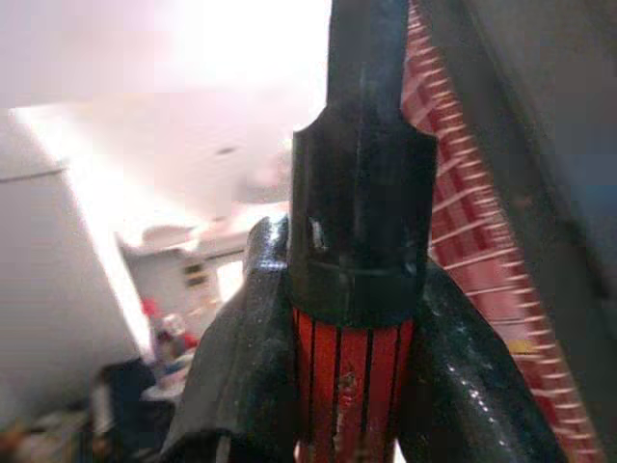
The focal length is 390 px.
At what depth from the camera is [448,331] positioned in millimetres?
60

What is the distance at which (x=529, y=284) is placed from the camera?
1.833ft

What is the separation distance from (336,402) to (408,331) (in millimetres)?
17

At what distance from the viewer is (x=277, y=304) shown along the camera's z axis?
61 mm

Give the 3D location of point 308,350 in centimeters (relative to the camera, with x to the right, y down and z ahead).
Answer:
(0.0, 1.9, 6.2)

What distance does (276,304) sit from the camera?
6.1cm

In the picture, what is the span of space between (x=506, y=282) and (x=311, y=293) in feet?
1.924

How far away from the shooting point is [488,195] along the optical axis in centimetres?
58.7

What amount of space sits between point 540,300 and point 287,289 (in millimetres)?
596

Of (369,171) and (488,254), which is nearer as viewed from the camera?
(369,171)

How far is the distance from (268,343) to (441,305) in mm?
28

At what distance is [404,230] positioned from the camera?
2.26 inches

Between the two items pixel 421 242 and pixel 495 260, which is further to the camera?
pixel 495 260

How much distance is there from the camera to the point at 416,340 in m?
0.062

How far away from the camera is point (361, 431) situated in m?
0.065

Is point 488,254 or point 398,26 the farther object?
point 488,254

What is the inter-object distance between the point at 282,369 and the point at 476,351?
28mm

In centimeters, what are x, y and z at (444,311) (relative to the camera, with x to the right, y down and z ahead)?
(2.1, 1.3, 6.3)

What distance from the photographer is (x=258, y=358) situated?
54 mm

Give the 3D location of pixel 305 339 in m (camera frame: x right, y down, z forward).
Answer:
(-0.001, 0.017, 0.062)
